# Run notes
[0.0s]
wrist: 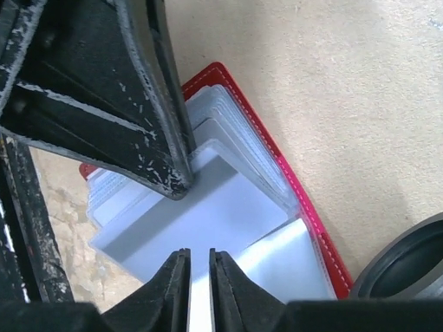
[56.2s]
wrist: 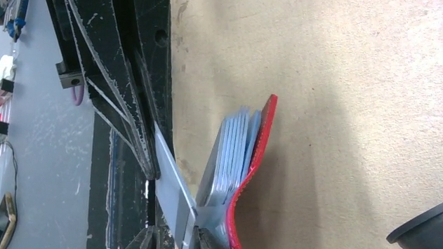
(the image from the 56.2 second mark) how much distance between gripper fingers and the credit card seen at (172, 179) It measures 4.5cm.
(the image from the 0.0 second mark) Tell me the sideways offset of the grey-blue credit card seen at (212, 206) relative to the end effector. Estimate: 0.6cm right.
